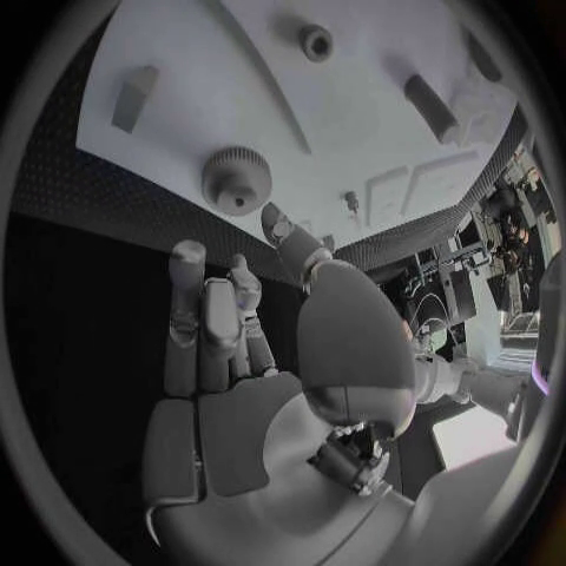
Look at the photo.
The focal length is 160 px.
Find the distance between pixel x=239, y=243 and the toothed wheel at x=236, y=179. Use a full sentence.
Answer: The actual distance between pixel x=239, y=243 and the toothed wheel at x=236, y=179 is close to 14.1 centimetres.
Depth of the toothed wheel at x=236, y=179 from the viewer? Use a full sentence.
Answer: From the lens, the toothed wheel at x=236, y=179 is about 10.8 centimetres away.
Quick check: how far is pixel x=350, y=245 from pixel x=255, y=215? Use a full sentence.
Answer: Taking depth into account, pixel x=350, y=245 and pixel x=255, y=215 are 25.3 centimetres apart.
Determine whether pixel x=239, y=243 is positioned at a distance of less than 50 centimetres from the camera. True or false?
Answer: true
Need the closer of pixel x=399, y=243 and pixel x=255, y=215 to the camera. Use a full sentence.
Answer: Between pixel x=399, y=243 and pixel x=255, y=215, the one closer to the camera is pixel x=255, y=215.
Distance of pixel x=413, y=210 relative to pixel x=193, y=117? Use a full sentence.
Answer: The distance separating pixel x=193, y=117 and pixel x=413, y=210 is roughly 32.3 centimetres.
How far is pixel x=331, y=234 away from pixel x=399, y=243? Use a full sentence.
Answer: The direct distance between pixel x=331, y=234 and pixel x=399, y=243 works out to 28.4 centimetres.
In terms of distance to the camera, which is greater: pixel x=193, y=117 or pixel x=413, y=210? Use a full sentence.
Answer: Between pixel x=193, y=117 and pixel x=413, y=210, the object deeper in the scene is pixel x=413, y=210.
